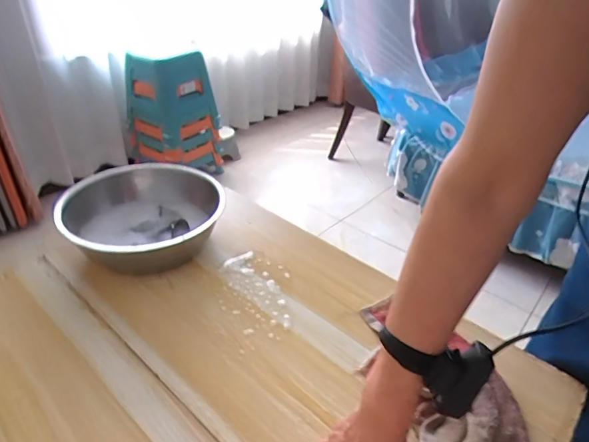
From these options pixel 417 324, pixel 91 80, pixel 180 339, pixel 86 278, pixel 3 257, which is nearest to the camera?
pixel 417 324

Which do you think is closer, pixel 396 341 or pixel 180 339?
pixel 396 341

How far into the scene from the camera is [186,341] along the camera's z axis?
615mm

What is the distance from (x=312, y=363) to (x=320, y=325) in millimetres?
71

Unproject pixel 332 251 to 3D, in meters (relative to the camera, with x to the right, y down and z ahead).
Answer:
(0.070, 0.056, 0.795)

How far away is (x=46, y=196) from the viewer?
1.913 meters

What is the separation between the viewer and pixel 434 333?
374 millimetres

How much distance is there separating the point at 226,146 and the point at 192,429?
186.5cm

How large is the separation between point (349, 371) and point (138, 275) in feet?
1.261

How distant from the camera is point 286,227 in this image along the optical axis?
0.888m

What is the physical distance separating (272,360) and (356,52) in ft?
5.000

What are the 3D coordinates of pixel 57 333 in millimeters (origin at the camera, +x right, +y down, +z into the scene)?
(-343, 162, 618)

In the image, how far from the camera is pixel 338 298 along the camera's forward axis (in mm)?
696

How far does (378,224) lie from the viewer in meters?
1.777

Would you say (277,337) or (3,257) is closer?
(277,337)

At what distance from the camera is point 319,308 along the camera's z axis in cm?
68.1

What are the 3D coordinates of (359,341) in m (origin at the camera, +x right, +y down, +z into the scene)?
(0.095, 0.175, 0.623)

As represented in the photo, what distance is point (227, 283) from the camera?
0.714 metres

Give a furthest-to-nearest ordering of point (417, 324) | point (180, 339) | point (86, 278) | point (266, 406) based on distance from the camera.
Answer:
1. point (86, 278)
2. point (180, 339)
3. point (266, 406)
4. point (417, 324)

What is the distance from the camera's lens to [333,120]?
260.3cm

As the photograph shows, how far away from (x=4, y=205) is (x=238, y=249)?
4.275 ft

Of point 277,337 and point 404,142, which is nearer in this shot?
point 277,337

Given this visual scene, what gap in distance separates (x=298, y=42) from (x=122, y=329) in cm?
245.0
